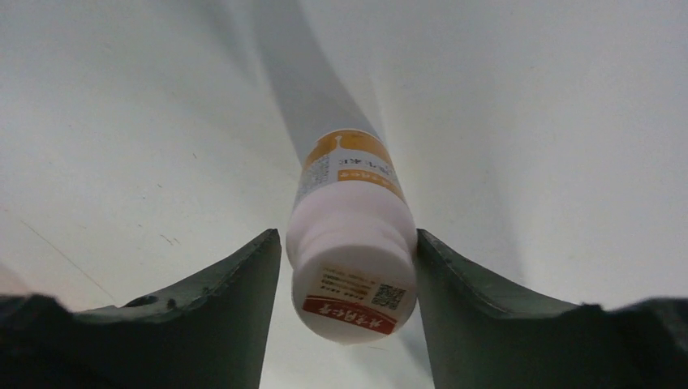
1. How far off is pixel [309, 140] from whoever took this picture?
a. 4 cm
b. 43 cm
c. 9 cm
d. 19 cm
d
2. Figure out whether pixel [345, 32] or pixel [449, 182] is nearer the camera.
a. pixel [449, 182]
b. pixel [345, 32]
b
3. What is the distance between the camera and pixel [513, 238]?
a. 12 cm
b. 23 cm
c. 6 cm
b
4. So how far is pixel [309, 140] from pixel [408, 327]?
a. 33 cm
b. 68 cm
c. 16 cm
c
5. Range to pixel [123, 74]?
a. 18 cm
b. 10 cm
a
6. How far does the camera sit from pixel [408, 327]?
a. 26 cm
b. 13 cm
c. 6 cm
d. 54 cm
a
